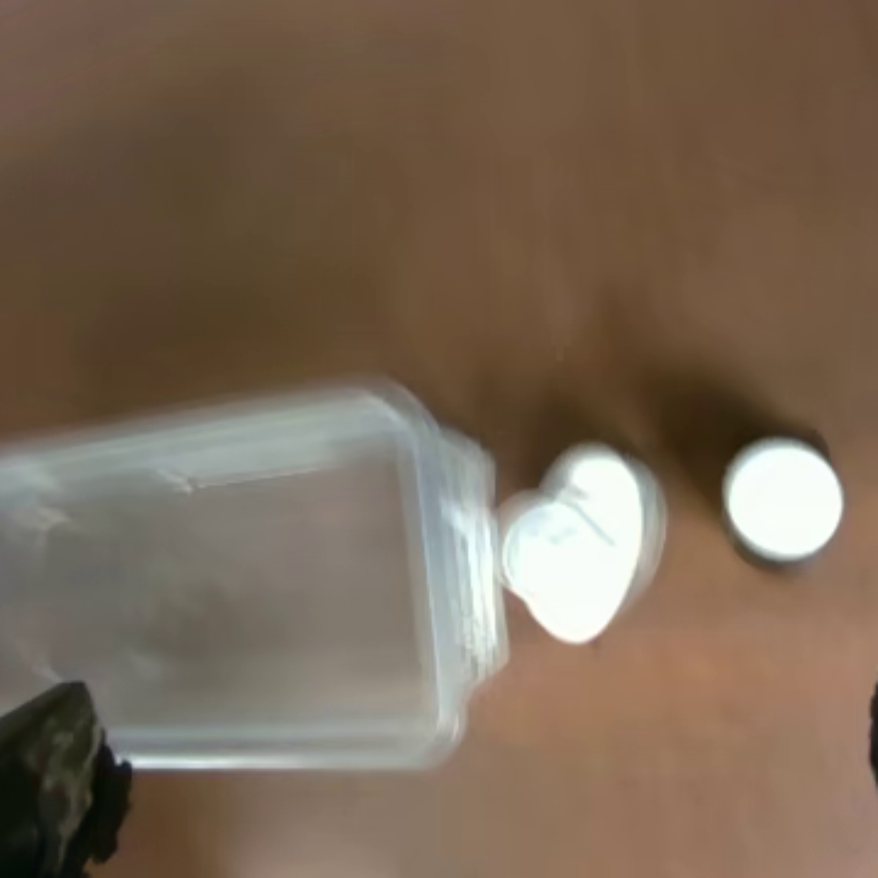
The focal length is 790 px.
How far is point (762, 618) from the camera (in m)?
0.319
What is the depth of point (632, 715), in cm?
33.4
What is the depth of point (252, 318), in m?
0.410
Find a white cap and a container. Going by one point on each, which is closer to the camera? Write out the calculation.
White cap: at (784, 498), depth ≈ 21.6 cm
Container: at (220, 559), depth ≈ 40.8 cm
Compare the depths: 21.6 < 40.8
Answer: white cap
